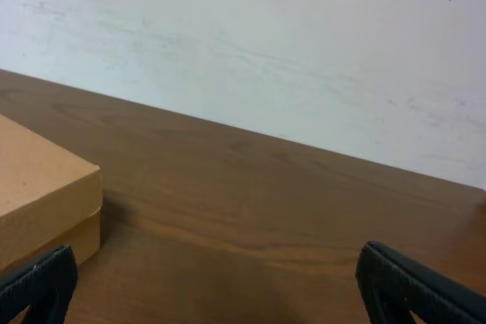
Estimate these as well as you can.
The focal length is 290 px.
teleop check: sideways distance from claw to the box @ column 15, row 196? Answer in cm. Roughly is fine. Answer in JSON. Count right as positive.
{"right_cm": -13}
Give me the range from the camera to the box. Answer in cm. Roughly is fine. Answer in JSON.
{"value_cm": 19}
